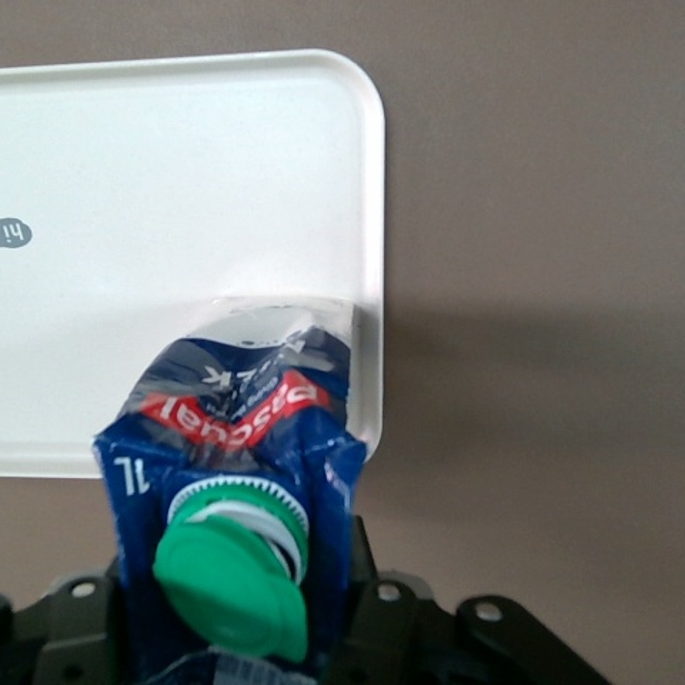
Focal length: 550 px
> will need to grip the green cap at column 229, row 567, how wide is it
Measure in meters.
0.032 m.
